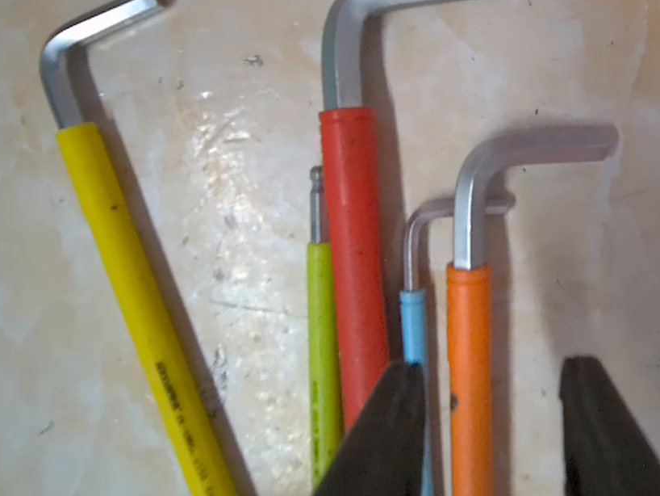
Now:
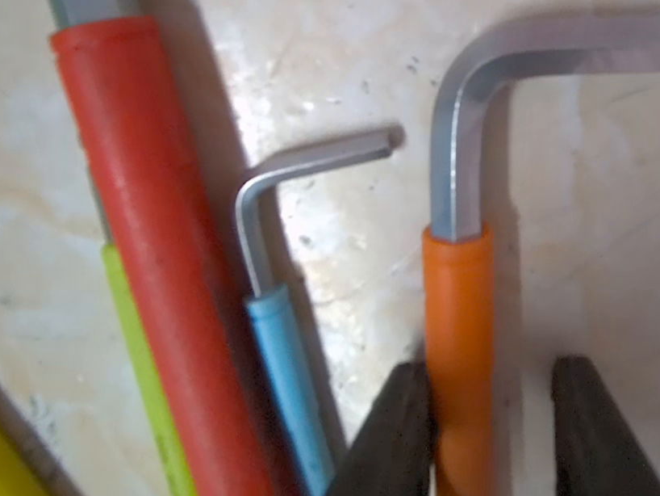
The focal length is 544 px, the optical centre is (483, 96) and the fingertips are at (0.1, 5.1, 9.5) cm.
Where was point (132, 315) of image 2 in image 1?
[321, 292]
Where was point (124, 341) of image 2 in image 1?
[305, 312]
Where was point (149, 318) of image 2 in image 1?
[338, 295]
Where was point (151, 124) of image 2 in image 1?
[365, 170]
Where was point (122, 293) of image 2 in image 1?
[315, 276]
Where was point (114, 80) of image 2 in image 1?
[352, 142]
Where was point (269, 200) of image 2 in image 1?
[425, 230]
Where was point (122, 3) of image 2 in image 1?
[362, 99]
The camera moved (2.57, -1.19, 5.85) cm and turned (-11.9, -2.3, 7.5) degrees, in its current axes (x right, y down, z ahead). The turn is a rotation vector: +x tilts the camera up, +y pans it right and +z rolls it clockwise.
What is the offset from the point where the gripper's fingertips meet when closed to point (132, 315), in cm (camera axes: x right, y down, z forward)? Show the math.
Same point in image 1: (321, 292)
Lens distortion: small
With the camera's turn undone = (321, 292) rotated by (11.9, 2.3, -7.5) degrees = (370, 187)
Shift in x = 370 − 132 = 238 px
Pixels from centre = 370 − 483 = -113 px
Depth = (focal length × move right − pixels from centre × move ahead) ÷ shift = (544 × 2.57 − (-113) × 5.85) ÷ 238 = (1398.08 − (-661.05)) ÷ 238 = 2059.13 ÷ 238 = 8.7 cm
Right of the camera ≈ -5.6 cm
Down from the camera ≈ 3.3 cm
From the fingertips = (right, down, depth) − fingertips = (-5.6, 3.3, 8.7) − (0.1, 5.1, 9.5) = (-5.7, -1.8, -0.8) cm
If I closed now, would that point be between the fingertips? no
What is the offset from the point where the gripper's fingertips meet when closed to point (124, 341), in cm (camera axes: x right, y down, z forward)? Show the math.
Same point in image 1: (305, 312)
Lens distortion: small
With the camera's turn undone = (305, 312) rotated by (11.9, 2.3, -7.5) degrees = (359, 206)
Shift in x = 359 − 124 = 235 px
Pixels from centre = 359 − 483 = -124 px
Depth = (focal length × move right − pixels from centre × move ahead) ÷ shift = (544 × 2.57 − (-124) × 5.85) ÷ 235 = (1398.08 − (-725.4)) ÷ 235 = 2123.48 ÷ 235 = 9.0 cm
Right of the camera ≈ -6.0 cm
Down from the camera ≈ 3.8 cm
From the fingertips = (right, down, depth) − fingertips = (-6.0, 3.8, 9.0) − (0.1, 5.1, 9.5) = (-6.1, -1.3, -0.5) cm
If I closed now, would that point be between the fingertips? no
